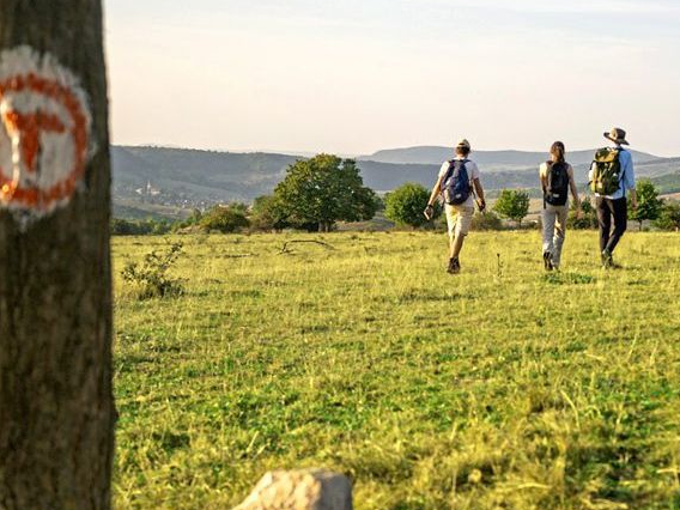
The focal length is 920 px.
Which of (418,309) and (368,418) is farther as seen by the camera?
(418,309)

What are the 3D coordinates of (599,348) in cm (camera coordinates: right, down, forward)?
(224, 81, 776)

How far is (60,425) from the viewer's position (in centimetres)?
328

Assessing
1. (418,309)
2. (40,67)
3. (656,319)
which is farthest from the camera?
(418,309)

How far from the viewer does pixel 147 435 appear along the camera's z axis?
21.5 ft

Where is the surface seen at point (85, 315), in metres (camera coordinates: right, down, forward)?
(-0.88, 0.21, 3.27)

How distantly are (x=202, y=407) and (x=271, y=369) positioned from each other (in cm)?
124

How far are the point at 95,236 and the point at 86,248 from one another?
0.06 metres

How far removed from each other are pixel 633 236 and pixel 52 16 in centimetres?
2340

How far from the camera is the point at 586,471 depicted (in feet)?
15.9

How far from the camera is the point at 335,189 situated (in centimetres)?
7652

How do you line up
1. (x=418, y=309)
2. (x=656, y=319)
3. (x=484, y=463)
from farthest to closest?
(x=418, y=309) → (x=656, y=319) → (x=484, y=463)

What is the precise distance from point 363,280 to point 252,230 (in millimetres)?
39087

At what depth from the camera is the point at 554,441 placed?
16.9 feet

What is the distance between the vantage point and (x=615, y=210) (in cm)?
1360

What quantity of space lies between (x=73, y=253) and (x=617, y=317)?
23.1ft

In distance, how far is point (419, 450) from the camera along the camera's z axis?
5445 millimetres

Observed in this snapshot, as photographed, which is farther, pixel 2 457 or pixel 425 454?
pixel 425 454

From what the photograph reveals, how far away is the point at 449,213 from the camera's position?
577 inches

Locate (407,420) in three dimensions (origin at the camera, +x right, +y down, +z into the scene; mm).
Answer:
(462, 1126, 6170)

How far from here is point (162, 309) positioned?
41.6ft

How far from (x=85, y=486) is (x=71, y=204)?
1.03 meters

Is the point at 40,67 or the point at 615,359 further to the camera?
the point at 615,359
